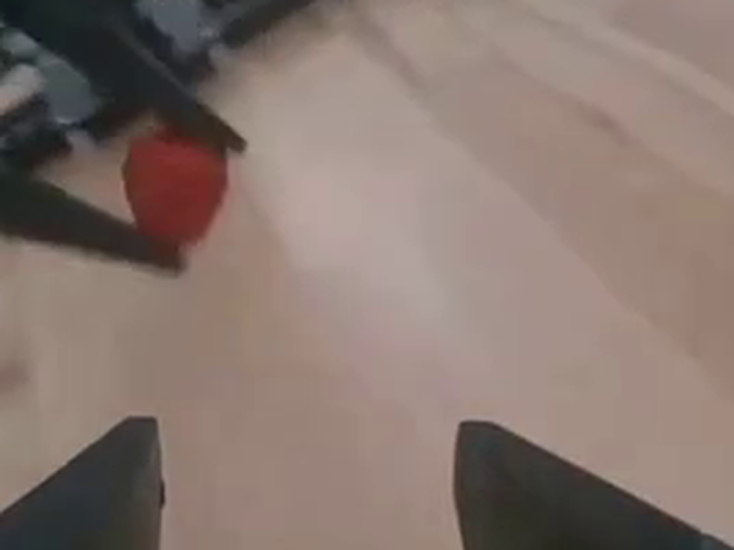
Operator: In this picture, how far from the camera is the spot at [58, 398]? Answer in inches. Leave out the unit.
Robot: 16.1
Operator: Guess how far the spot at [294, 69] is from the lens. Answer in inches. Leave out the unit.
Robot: 21.6
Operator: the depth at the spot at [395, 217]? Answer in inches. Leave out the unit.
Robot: 16.3
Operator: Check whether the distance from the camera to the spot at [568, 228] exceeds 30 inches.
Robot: No
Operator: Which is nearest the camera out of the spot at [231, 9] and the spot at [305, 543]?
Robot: spot at [305, 543]
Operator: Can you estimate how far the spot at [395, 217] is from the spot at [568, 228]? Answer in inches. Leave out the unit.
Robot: 3.2
